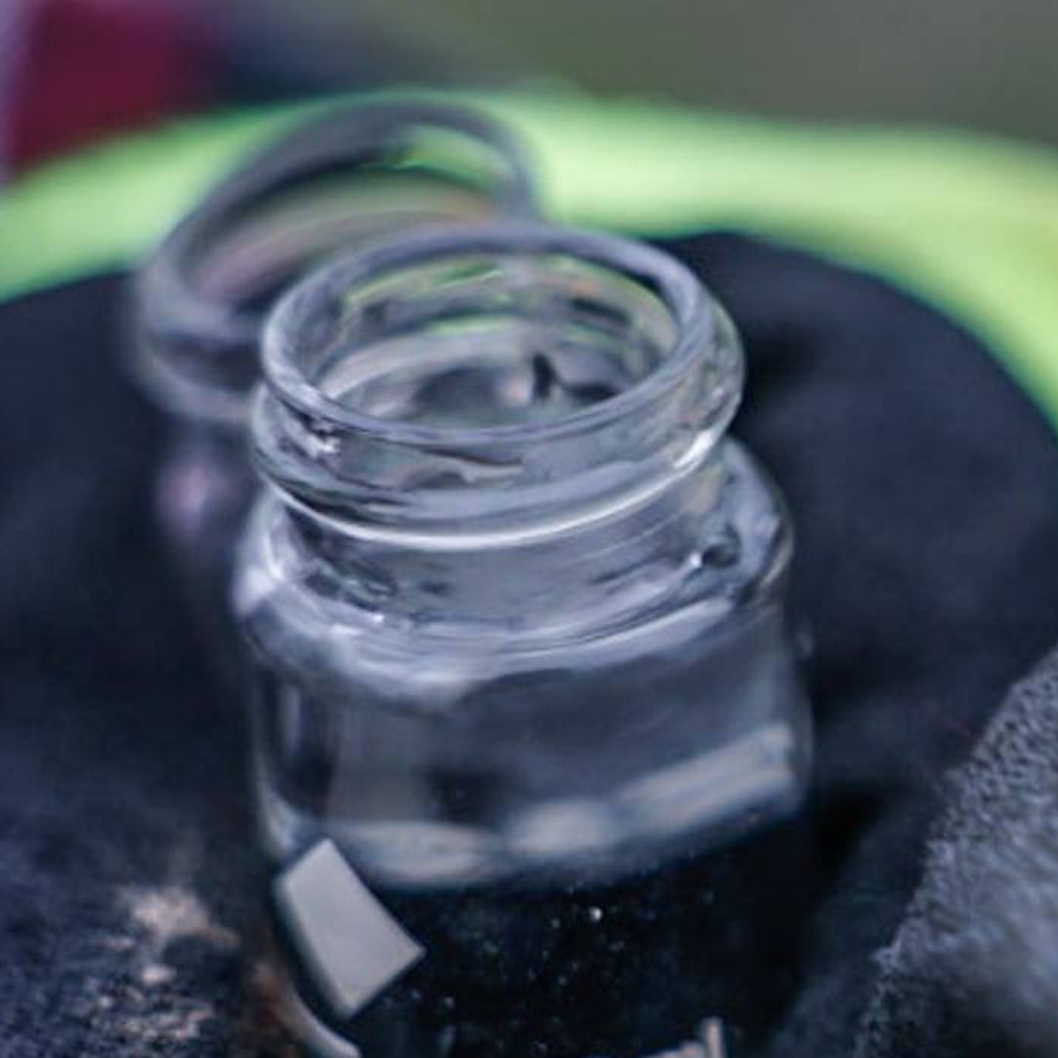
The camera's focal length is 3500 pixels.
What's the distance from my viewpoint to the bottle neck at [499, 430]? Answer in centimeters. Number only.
13.8

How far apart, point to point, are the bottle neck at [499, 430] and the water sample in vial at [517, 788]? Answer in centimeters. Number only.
1.5

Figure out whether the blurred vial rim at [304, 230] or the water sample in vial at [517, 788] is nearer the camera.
water sample in vial

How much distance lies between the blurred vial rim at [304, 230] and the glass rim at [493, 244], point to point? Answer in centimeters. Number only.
3.0

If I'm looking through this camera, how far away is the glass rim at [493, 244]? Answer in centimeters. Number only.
15.1

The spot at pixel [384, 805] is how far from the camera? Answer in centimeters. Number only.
14.4

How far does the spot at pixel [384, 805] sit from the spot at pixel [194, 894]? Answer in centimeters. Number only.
1.2

